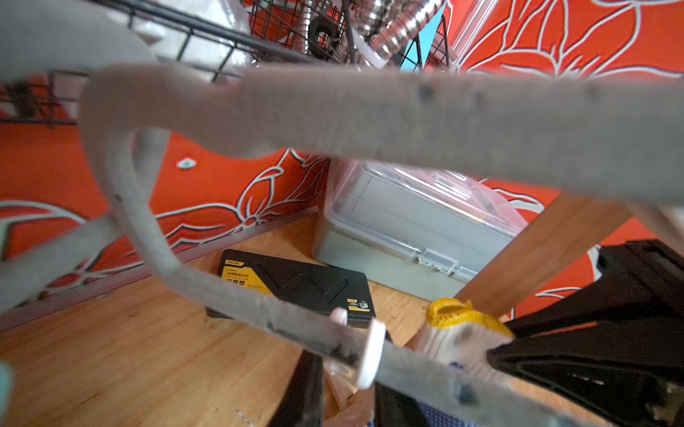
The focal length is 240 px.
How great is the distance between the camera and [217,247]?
15.31 inches

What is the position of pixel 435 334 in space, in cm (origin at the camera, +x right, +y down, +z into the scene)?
(4.9, 6.6, 13.2)

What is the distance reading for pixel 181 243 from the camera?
1.155 ft

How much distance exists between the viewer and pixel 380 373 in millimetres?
71

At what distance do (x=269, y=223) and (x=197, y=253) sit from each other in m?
0.14

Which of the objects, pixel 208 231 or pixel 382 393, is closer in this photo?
pixel 382 393

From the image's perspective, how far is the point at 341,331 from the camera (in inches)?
3.10

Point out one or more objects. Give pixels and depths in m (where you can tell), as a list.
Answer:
- grey hanger [407,111]
- case [296,285]: 0.362 m

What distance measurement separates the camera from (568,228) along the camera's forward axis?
0.13 m

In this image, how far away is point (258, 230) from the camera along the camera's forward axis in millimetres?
451

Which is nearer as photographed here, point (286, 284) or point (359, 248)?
point (286, 284)

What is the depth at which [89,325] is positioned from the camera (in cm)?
24.8

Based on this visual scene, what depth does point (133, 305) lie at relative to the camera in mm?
277

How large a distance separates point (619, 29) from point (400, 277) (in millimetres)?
595

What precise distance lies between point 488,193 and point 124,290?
0.63m

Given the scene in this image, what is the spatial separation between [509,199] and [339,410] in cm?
57.2

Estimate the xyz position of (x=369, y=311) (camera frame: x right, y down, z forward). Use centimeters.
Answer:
(3.8, 15.9, 38.6)

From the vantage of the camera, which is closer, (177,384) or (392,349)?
(392,349)
